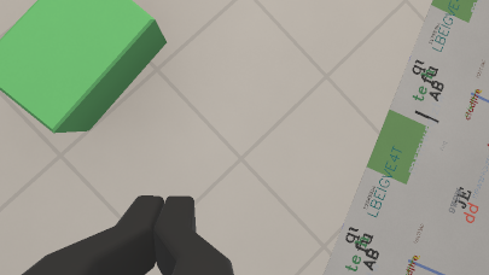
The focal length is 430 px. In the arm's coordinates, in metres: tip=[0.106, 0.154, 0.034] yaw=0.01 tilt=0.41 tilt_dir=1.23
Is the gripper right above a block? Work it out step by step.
Block: pixel (74, 51)
Spot straight below the gripper: (175, 196)
Gap right in the picture ≈ -0.029 m
Gap up in the picture ≈ 0.053 m
Picture right, in the arm's axes = (cos(yaw), sin(yaw)) = (cos(0.01), sin(0.01)) = (1.000, 0.010)
Picture up, in the arm's axes = (-sin(yaw), cos(yaw)) = (-0.010, 1.000)
Move = gap right × picture right + gap up × picture up = -0.029 × (1.000, 0.010) + 0.053 × (-0.010, 1.000) = (-0.030, 0.053) m
Target = tip + move = (0.106, 0.154) + (-0.030, 0.053) = (0.076, 0.207) m
Length of the move = √((-0.030)² + 0.053²) = 0.061 m
Lined up (within 0.02 m)? 0.061 ≥ 0.02, so no
